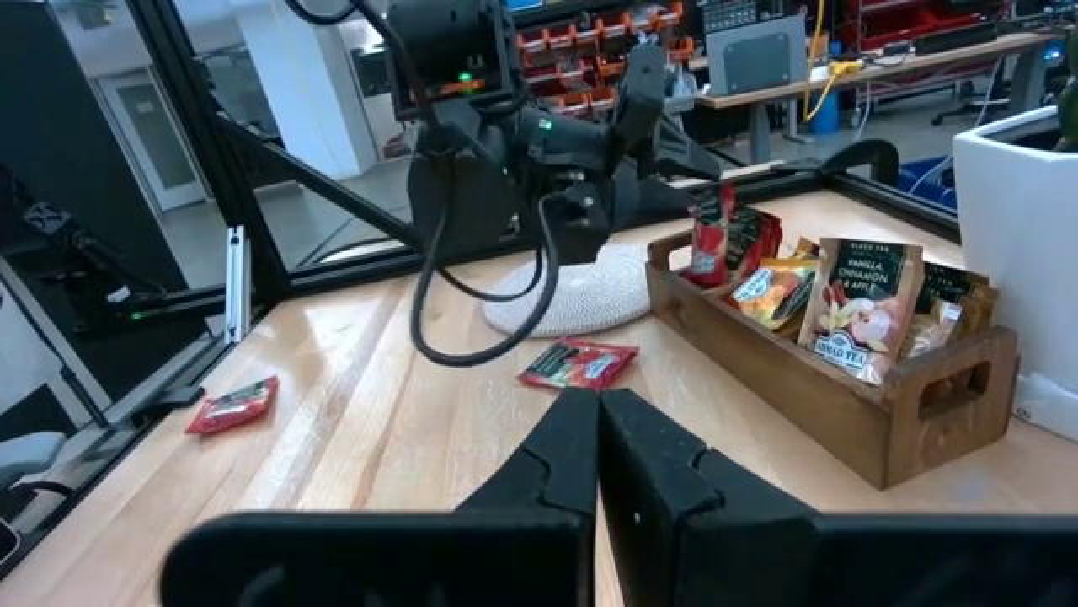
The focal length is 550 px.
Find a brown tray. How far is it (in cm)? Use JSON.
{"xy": [896, 430], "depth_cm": 25.4}
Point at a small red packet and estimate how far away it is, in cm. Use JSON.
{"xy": [226, 412], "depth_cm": 45.0}
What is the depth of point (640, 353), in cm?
42.9
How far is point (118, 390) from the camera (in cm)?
238.4
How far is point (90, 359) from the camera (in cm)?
228.4
